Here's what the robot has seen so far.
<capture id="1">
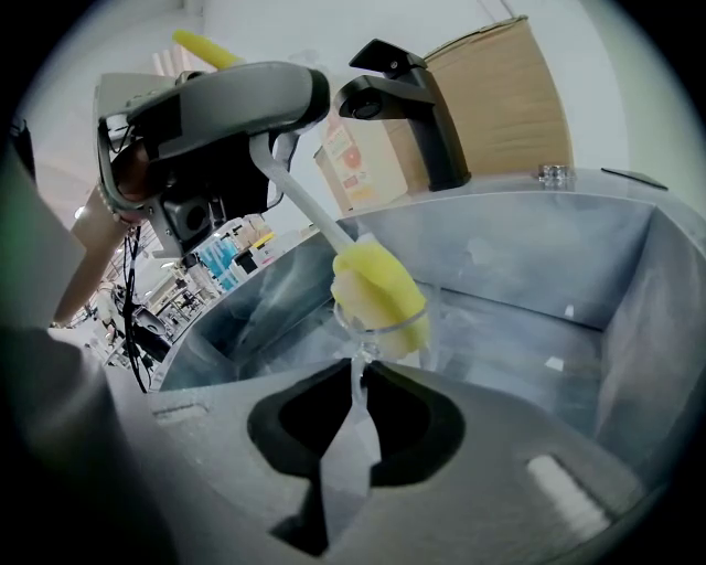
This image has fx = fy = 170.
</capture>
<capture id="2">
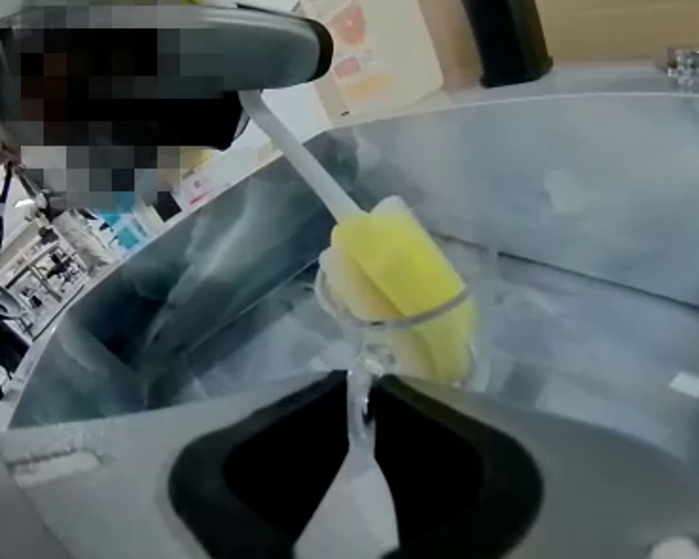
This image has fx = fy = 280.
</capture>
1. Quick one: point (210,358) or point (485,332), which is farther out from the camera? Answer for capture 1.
point (210,358)
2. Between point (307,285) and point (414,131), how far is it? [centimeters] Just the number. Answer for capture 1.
29.7
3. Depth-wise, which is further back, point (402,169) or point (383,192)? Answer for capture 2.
point (383,192)
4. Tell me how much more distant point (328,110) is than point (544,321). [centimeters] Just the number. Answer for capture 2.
35.9
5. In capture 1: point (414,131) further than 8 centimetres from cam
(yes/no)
Yes.
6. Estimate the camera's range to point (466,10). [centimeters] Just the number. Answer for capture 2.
13.9
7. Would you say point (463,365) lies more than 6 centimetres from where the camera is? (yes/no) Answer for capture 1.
Yes.
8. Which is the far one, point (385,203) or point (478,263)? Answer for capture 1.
point (385,203)
